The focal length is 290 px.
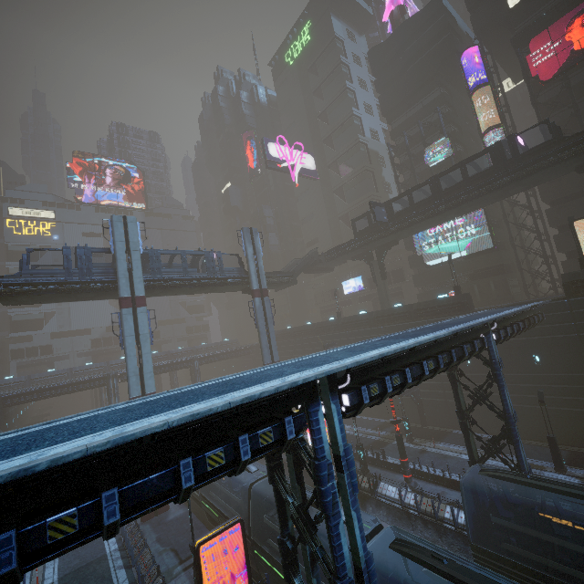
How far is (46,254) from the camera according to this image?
77812 mm

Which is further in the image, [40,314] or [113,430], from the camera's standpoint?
[40,314]

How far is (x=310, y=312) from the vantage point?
76000 mm

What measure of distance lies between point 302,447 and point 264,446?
1.66m

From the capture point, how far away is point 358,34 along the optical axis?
219ft

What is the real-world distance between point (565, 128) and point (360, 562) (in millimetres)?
42015

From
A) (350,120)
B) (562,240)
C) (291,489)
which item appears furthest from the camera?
(350,120)

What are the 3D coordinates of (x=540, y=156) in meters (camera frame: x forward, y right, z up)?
(25.09, 21.37, 11.65)

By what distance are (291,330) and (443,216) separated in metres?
31.2

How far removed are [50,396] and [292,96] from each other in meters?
78.2

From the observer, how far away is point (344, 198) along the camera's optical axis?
6150 centimetres

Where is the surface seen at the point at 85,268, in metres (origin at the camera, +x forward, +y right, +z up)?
(26.55, -18.79, 2.12)

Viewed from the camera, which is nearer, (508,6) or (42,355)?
(508,6)

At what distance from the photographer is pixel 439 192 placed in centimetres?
3173

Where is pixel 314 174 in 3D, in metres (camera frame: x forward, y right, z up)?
(65.56, 5.02, 26.33)

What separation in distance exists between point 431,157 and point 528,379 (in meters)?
30.3

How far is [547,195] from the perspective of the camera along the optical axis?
32.5 metres

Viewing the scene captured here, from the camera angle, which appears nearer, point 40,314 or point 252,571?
point 252,571

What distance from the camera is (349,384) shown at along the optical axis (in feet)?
30.5

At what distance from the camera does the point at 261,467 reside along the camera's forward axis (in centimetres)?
3150

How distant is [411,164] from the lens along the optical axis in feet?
141

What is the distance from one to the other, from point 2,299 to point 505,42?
64677 mm

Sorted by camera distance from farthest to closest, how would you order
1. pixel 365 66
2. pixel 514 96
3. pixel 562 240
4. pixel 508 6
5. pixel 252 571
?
pixel 514 96 → pixel 365 66 → pixel 508 6 → pixel 562 240 → pixel 252 571
